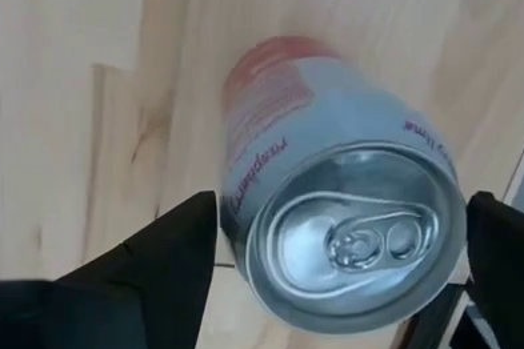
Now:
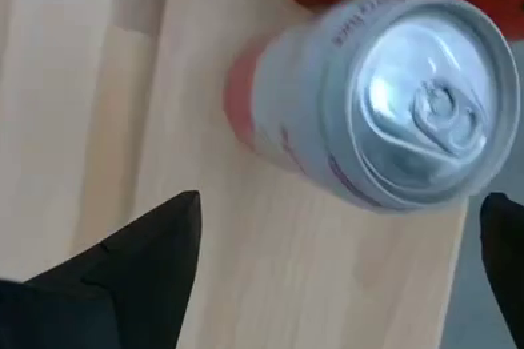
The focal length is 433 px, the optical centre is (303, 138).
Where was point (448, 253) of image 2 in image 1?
out of view
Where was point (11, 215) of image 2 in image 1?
out of view
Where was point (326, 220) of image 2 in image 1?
[415, 20]
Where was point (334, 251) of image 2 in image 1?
[418, 58]
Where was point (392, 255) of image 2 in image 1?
[485, 77]
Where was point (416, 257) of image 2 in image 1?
[512, 86]
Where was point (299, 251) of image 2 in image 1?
[380, 50]
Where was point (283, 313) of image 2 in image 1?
hidden
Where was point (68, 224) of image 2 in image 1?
out of view
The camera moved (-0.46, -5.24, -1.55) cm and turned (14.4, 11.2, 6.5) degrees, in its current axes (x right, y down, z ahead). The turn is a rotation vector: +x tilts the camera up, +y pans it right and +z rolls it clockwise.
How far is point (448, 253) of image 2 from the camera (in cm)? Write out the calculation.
Same point in image 1: out of view, so can't triangulate
Depth by eye ≈ 28.4 cm
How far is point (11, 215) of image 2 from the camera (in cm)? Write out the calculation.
Same point in image 1: out of view, so can't triangulate
Depth by eye ≈ 21.7 cm
